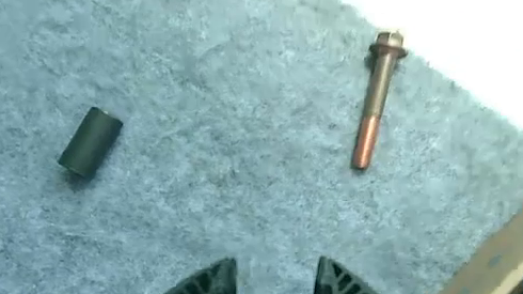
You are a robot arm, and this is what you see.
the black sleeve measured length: 3 centimetres
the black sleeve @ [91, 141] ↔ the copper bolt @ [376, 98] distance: 15 centimetres
